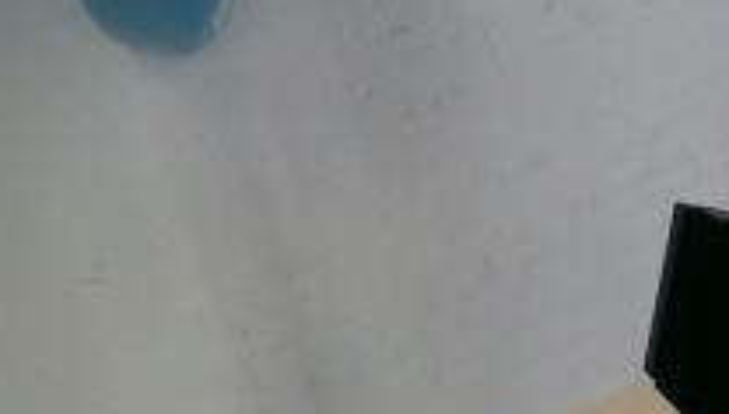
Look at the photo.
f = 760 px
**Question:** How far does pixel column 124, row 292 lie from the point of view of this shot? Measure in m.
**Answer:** about 0.246 m

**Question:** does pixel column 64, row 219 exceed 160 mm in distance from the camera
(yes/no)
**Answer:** yes

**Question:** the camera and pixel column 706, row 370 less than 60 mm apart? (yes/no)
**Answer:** no

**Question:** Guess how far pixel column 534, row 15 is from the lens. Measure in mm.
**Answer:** about 271 mm

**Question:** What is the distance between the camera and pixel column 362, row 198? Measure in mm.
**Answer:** about 262 mm

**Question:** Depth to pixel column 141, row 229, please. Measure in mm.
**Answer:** about 245 mm

